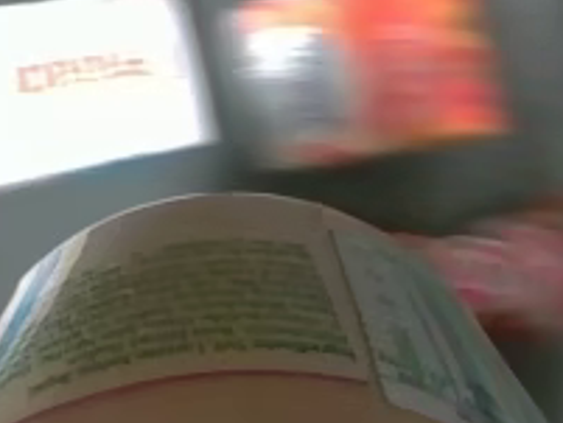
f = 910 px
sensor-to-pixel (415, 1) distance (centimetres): 33
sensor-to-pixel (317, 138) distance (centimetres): 31
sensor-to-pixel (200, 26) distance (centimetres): 30
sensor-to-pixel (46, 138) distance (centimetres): 25
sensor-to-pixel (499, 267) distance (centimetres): 33
